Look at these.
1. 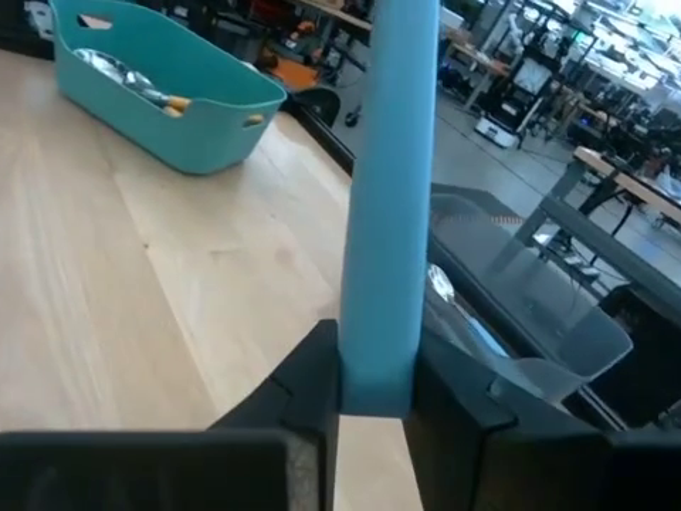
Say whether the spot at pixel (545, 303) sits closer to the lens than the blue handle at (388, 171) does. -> no
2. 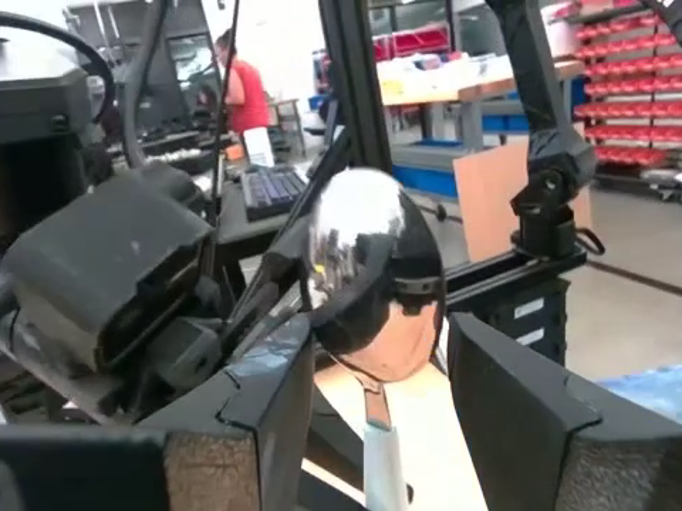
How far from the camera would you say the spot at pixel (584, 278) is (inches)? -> 85.4 inches
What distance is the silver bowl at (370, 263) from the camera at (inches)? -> 3.9 inches
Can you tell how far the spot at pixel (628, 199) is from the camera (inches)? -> 119.4 inches
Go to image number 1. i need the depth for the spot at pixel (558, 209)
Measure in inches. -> 103.4 inches
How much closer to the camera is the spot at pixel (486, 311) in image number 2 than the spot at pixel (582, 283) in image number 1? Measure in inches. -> 83.9 inches
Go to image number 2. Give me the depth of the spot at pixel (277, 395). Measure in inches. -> 2.6 inches
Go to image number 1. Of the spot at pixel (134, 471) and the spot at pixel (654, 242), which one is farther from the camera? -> the spot at pixel (654, 242)
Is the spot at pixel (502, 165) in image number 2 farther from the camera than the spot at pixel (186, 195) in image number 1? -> yes
